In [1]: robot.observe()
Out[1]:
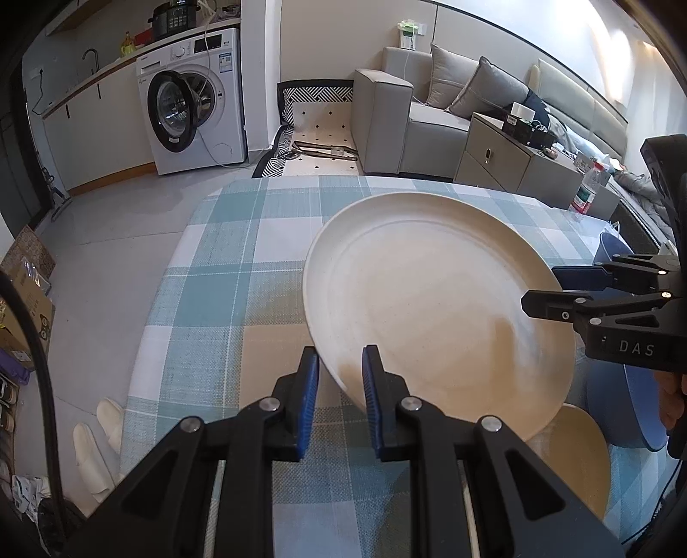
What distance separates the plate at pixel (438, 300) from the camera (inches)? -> Approximately 6.6 in
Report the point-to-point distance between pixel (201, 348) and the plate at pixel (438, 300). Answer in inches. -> Approximately 7.5 in
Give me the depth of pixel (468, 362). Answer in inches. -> Approximately 5.6 in
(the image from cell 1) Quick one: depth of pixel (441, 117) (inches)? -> Approximately 44.7 in
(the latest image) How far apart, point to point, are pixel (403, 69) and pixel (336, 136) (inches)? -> Approximately 27.5 in
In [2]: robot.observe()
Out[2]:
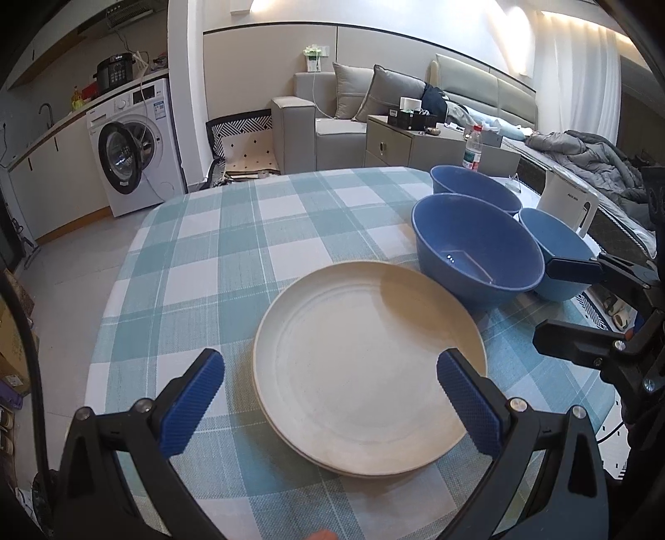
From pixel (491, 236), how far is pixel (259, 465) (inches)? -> Approximately 14.6 in
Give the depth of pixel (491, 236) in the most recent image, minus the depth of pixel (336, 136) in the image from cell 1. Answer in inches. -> -54.1 in
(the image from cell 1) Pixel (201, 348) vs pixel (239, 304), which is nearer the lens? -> Pixel (201, 348)
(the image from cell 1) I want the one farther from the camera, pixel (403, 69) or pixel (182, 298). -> Pixel (403, 69)
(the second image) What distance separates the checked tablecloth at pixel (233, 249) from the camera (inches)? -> Approximately 13.6 in
